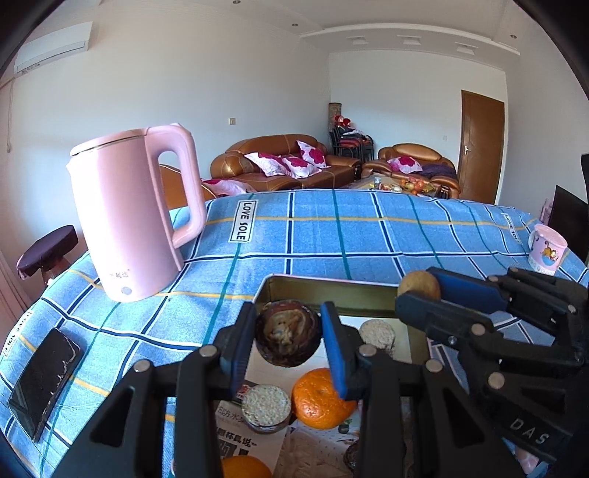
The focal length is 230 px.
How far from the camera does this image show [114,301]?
0.242 m

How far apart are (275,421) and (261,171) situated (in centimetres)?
235.3

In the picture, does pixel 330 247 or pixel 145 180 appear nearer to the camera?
pixel 145 180

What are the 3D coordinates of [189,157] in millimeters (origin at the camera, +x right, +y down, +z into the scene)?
(-122, -117, 243)

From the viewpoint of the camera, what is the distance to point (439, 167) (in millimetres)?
2693

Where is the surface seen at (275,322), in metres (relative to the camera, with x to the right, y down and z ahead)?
(-0.006, 0.036, 0.110)

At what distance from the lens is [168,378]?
64 millimetres

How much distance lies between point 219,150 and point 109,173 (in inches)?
98.60

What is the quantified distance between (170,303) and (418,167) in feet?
11.674

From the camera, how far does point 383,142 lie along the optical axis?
3591mm

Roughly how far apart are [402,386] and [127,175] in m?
0.297

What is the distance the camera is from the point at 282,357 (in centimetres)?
10.3

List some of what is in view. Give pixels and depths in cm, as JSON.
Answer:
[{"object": "pink tin", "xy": [331, 290], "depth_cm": 21.7}, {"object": "dark fruit", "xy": [287, 332], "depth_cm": 10.5}]

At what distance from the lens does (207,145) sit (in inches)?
86.71

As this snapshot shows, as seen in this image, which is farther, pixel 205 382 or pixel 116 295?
pixel 116 295

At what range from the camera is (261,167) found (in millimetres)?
2196

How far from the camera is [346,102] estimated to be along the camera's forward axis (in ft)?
11.912

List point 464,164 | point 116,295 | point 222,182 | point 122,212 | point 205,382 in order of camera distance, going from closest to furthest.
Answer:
point 205,382 < point 122,212 < point 116,295 < point 222,182 < point 464,164
